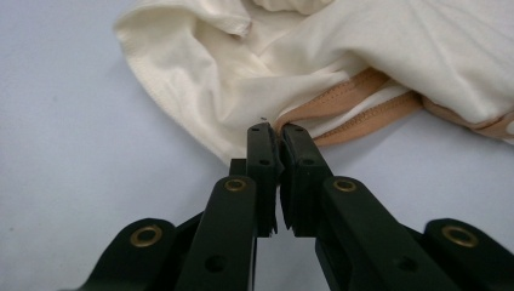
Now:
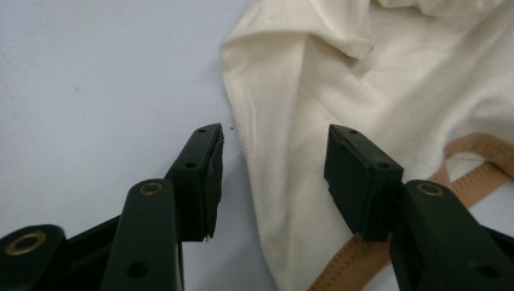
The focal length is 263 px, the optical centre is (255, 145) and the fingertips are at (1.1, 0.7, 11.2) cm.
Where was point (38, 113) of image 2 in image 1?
[18, 123]
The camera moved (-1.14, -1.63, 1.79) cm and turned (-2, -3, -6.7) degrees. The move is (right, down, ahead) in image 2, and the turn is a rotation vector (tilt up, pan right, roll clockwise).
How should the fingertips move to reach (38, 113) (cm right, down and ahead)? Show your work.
In image 1: (18, 123)
Lens distortion: small
With the camera's turn undone = (18, 123) rotated by (2, 3, 6.7) degrees = (45, 89)
Parallax in y = 89 - 113 = -24 px
Pixels from centre = 89 - 145 = -56 px
Depth = (focal length * move down - pixels from centre * move ahead) / parallax = (263 * (-1.63) - (-56) * 1.79) / (-24) = (-428.69 - (-100.24)) / (-24) = -328.45 / (-24) = 13.7 cm
Right of the camera ~ -11.5 cm
Down from the camera ~ -1.7 cm
Offset = (right, down, depth) - fingertips = (-11.5, -1.7, 13.7) - (1.1, 0.7, 11.2) = (-12.6, -2.4, 2.5) cm
Would the fingertips close on that exact spot? no
